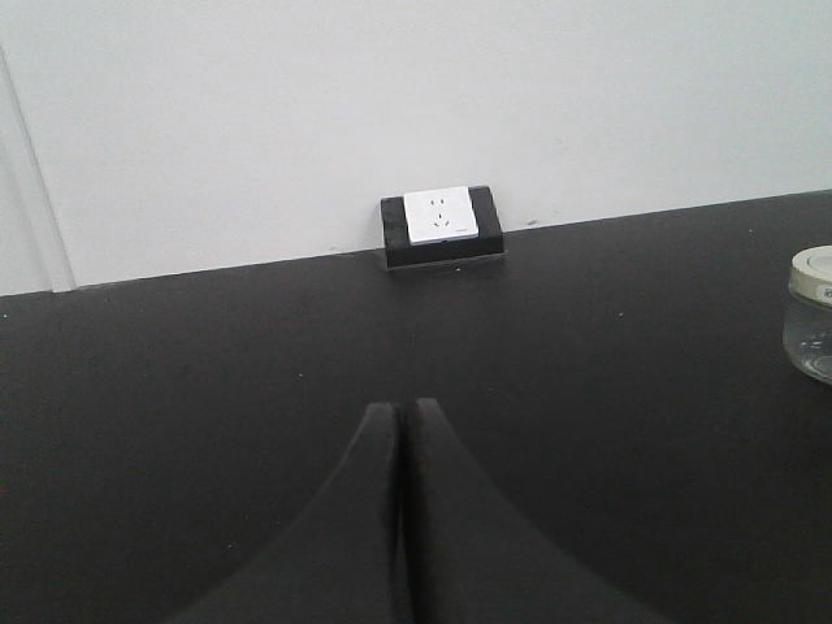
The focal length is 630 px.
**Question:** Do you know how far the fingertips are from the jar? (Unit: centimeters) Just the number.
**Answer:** 41.6

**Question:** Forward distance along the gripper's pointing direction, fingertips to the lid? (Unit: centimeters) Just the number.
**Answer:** 28.6

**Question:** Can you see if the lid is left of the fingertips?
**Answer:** no

